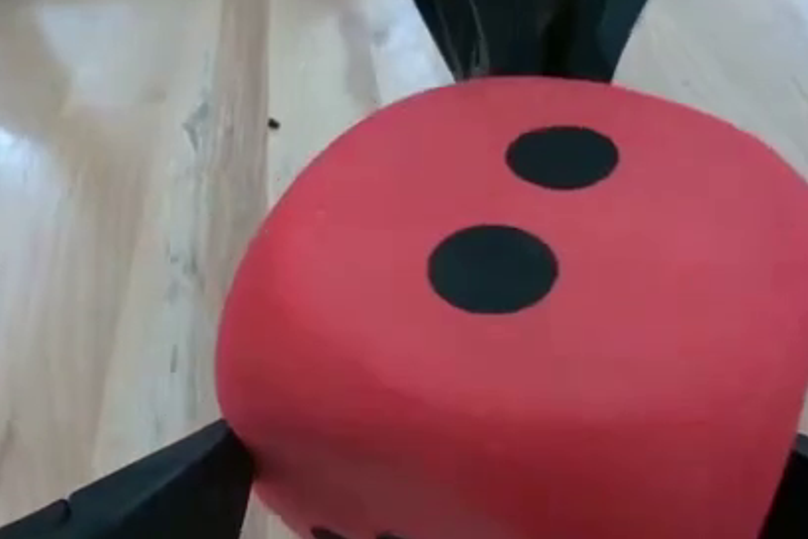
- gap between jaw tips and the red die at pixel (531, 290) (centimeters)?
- The gap is 5 centimeters.
